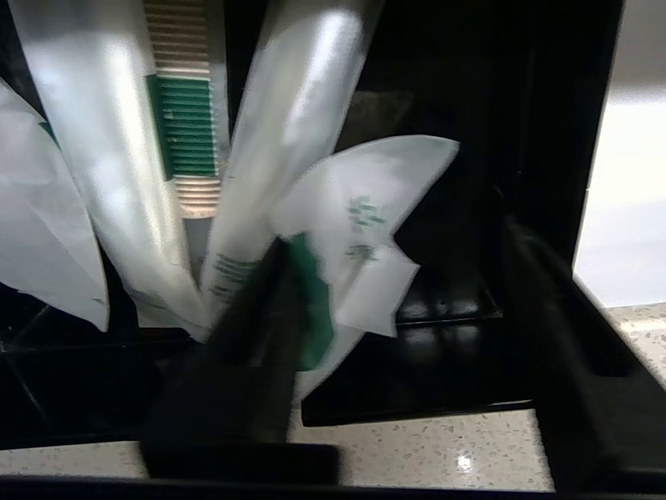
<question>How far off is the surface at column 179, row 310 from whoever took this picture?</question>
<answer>~15.4 centimetres</answer>
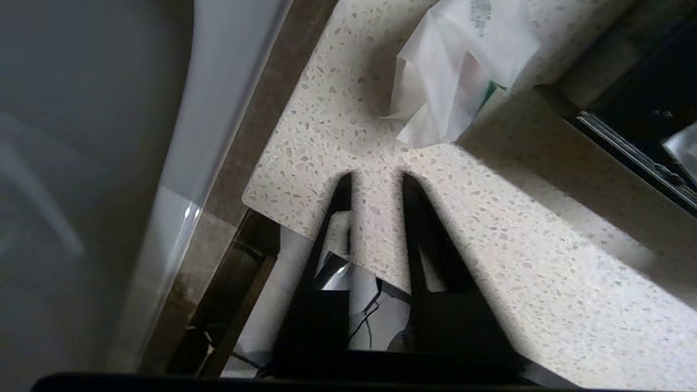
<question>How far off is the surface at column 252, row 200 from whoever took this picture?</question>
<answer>~22.8 centimetres</answer>
